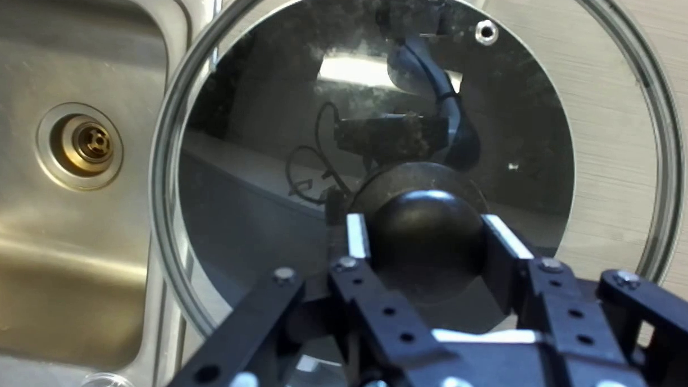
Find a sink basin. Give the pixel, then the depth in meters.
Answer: <69, 245>, 0.579 m
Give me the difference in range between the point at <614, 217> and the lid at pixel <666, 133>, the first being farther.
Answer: around 0.173 m
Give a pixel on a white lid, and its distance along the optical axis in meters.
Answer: This photo doesn't show any white lid.
